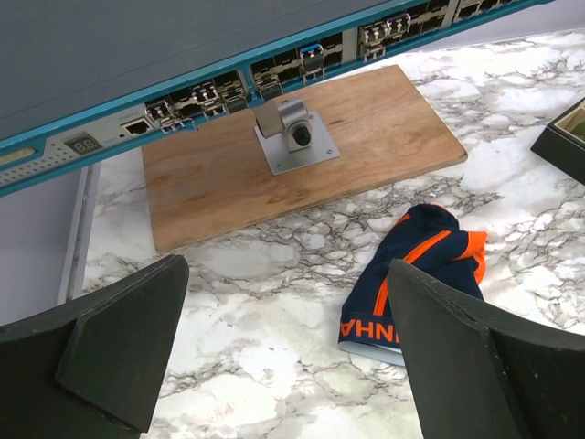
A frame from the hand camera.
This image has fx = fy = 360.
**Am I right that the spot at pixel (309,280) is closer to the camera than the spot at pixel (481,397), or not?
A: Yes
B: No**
B: No

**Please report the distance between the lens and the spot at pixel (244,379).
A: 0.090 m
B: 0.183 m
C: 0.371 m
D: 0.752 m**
C: 0.371 m

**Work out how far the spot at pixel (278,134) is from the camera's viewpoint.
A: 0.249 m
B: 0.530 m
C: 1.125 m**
B: 0.530 m

